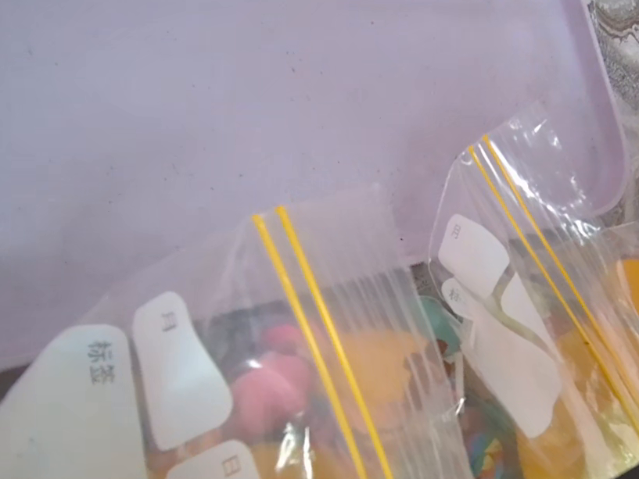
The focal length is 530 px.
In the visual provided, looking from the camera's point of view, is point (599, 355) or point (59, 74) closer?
point (599, 355)

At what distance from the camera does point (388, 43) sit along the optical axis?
0.228 m

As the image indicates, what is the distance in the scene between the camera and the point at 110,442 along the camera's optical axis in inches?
4.45

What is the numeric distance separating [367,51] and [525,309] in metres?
0.124

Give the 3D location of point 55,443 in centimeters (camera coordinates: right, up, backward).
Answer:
(-4.6, -3.6, -11.2)

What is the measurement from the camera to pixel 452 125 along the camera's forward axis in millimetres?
227

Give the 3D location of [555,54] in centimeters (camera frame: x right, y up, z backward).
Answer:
(11.8, 8.9, -25.7)

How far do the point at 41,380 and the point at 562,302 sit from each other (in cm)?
13.8

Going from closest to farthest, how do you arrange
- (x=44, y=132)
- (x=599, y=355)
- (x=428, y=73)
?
(x=599, y=355) → (x=44, y=132) → (x=428, y=73)

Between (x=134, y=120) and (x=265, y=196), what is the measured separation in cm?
4.2

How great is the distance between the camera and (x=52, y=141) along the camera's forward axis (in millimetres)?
185

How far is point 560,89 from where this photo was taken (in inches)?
9.93

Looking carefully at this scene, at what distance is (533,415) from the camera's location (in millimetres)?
131

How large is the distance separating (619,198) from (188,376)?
205 mm

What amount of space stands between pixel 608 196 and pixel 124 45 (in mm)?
200

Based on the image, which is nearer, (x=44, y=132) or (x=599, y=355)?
(x=599, y=355)

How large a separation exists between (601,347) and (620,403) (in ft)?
0.065

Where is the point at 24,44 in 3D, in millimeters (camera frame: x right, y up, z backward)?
(-79, 50, -191)

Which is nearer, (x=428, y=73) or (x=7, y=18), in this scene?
(x=7, y=18)

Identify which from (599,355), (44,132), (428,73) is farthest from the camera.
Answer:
(428,73)

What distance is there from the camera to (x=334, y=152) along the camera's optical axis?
0.685 feet

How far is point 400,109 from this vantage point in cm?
22.2

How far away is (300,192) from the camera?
0.659ft
